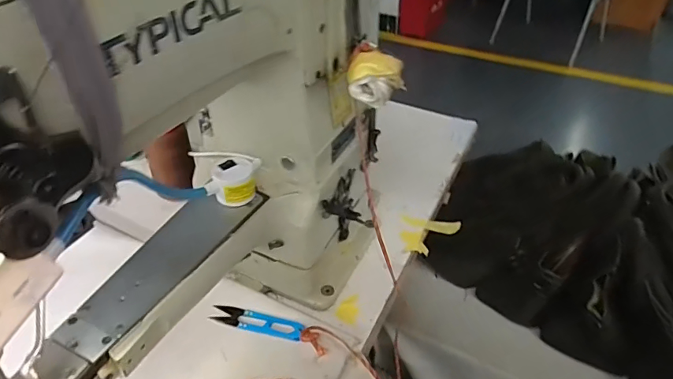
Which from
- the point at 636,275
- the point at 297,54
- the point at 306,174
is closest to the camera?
the point at 297,54

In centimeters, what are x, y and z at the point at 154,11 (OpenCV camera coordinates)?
(-9.5, -9.2, 23.8)

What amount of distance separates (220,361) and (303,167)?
20.7cm

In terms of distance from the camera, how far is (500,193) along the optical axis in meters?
0.751

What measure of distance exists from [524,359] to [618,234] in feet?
0.761

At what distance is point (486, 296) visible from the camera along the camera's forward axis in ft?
2.467

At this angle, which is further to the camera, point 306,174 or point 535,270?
point 535,270

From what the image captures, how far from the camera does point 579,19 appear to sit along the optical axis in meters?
2.408

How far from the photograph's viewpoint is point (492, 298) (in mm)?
741

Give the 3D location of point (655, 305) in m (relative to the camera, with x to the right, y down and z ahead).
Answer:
(0.387, 0.140, 0.555)

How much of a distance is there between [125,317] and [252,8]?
234 mm

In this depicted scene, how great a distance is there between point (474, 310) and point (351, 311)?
0.328 m

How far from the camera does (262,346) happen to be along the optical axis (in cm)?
45.6

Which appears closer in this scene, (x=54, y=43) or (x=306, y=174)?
(x=54, y=43)

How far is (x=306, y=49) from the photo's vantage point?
35.7cm

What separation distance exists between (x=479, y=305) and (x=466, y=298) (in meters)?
0.023

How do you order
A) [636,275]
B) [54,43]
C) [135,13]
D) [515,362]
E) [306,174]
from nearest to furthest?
[54,43] → [135,13] → [306,174] → [636,275] → [515,362]

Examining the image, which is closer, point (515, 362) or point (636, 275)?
point (636, 275)

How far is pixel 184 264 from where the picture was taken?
364mm

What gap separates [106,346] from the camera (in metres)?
0.310

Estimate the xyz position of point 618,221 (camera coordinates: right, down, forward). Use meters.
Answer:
(0.373, 0.042, 0.606)

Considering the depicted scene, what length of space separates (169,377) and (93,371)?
0.146 meters

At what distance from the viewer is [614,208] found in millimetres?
612
